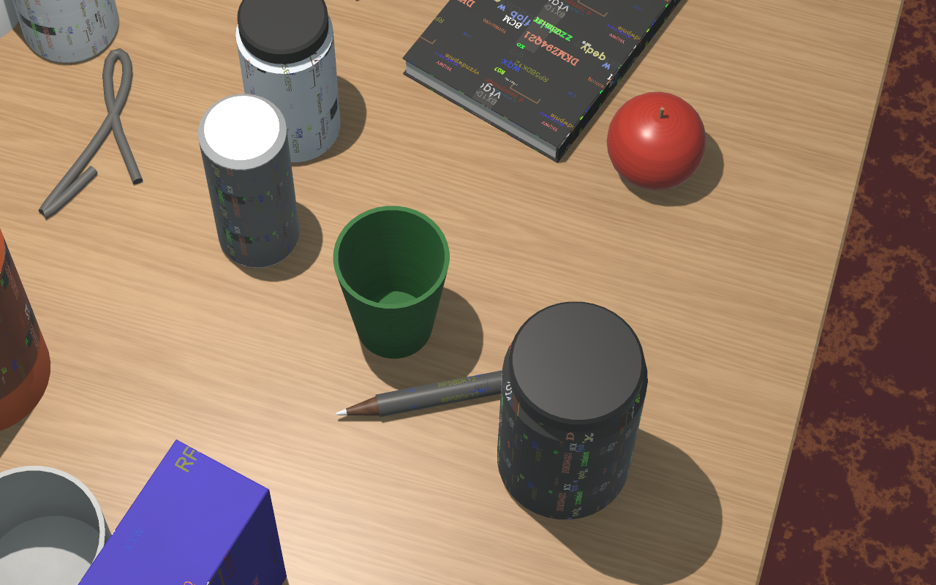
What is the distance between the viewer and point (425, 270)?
4.235 feet

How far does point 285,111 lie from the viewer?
131.1 centimetres

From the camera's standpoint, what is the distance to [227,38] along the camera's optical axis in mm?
1419

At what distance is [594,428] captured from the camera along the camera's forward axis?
44.94 inches

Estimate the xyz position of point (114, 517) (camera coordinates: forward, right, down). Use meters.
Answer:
(1.259, -0.216, 0.138)

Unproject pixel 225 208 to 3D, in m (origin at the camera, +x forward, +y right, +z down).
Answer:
(1.272, -0.150, -0.052)

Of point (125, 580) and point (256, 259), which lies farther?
point (256, 259)

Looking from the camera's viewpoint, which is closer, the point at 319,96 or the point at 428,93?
the point at 319,96

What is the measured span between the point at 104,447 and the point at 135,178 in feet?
0.622

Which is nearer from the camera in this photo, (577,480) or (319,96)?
(577,480)

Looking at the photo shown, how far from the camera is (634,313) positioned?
1.327 meters

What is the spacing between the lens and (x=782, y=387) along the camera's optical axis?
4.278ft

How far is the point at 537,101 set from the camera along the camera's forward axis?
1375 millimetres

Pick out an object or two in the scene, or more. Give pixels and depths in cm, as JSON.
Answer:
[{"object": "can", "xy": [250, 179], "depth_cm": 123.3}, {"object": "jar", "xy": [570, 409], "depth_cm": 113.5}]

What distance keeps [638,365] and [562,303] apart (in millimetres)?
56

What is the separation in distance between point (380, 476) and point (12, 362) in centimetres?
23.4

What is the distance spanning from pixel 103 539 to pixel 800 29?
0.602 m

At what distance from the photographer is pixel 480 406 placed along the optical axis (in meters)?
1.296
